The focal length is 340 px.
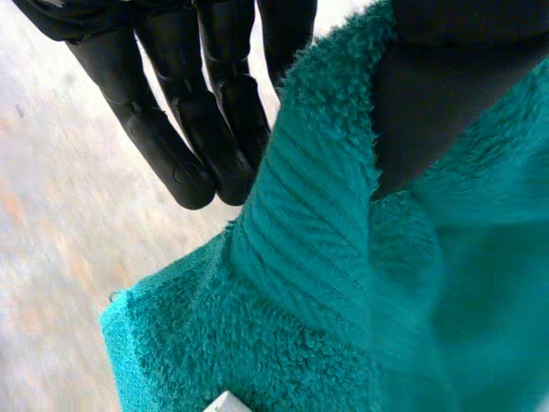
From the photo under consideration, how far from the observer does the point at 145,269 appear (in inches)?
22.55

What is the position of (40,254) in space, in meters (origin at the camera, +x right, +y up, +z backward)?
(-0.390, -0.076, -0.555)

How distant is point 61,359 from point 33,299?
4.17 inches

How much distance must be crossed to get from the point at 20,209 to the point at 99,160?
15.2 centimetres

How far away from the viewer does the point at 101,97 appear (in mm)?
636

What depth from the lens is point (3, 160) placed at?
0.58m

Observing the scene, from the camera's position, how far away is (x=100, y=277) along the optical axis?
55.8cm

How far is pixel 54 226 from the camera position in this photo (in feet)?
1.88

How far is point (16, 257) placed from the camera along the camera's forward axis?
0.55 meters

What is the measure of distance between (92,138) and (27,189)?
140mm

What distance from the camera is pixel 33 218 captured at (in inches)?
22.46

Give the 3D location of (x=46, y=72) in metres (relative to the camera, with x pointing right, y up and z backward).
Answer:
(-0.432, 0.258, -0.631)

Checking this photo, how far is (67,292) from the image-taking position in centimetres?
54.4

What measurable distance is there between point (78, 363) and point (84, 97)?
47.0 centimetres
